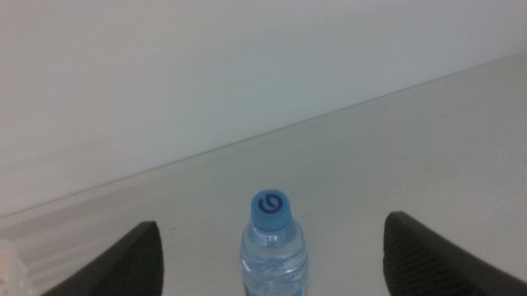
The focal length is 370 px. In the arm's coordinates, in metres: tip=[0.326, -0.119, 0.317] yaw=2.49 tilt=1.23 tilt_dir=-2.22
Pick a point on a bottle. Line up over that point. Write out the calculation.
Bottle: pixel (273, 253)
Spot straight below the gripper: below the image
Offset right in the image: about 0.000 m
Offset up in the image: about 0.103 m
Image right, in the arm's axes = (cos(yaw), sin(yaw)) = (cos(2.49), sin(2.49)) = (-0.795, 0.606)
Image up, in the arm's axes = (-sin(yaw), cos(yaw)) = (-0.606, -0.795)
Move = offset right * image right + offset up * image up = 0.000 * (-0.795, 0.606) + 0.103 * (-0.606, -0.795) = (-0.062, -0.082) m
Goal = tip + move = (0.326, -0.119) + (-0.062, -0.082) = (0.264, -0.201) m
Length of the move = sqrt((-0.062)^2 + (-0.082)^2) = 0.103 m
Already lined up (within 0.02 m)? 0.103 >= 0.02, so no
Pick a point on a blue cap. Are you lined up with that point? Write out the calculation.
Blue cap: pixel (269, 204)
Spot straight below the gripper: below the image
Offset right in the image: about -0.002 m
Offset up in the image: about 0.125 m
Image right, in the arm's axes = (cos(yaw), sin(yaw)) = (cos(2.49), sin(2.49)) = (-0.795, 0.606)
Image up, in the arm's axes = (-sin(yaw), cos(yaw)) = (-0.606, -0.795)
Move = offset right * image right + offset up * image up = -0.002 * (-0.795, 0.606) + 0.125 * (-0.606, -0.795) = (-0.074, -0.101) m
Goal = tip + move = (0.326, -0.119) + (-0.074, -0.101) = (0.252, -0.220) m
Length of the move = sqrt((-0.074)^2 + (-0.101)^2) = 0.125 m
Lined up (within 0.02 m)? 0.125 >= 0.02, so no
